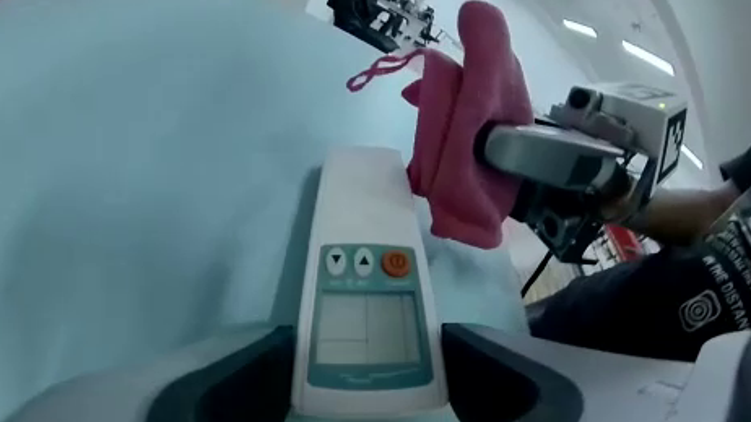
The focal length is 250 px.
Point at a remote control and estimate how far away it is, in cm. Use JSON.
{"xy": [364, 288], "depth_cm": 9.5}
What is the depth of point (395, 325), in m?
0.086
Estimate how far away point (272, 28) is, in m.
0.304
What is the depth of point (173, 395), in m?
0.036
